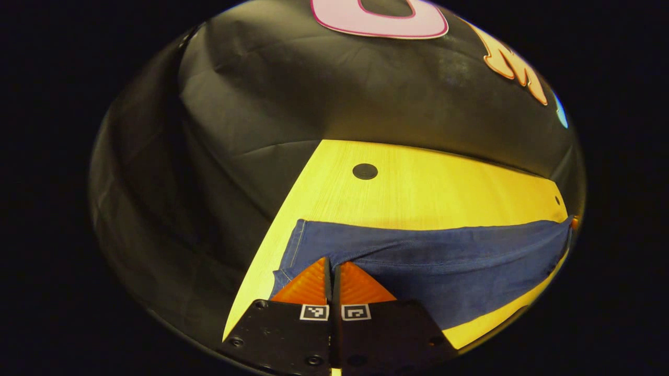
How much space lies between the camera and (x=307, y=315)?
0.053m

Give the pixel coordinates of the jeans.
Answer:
(444, 261)
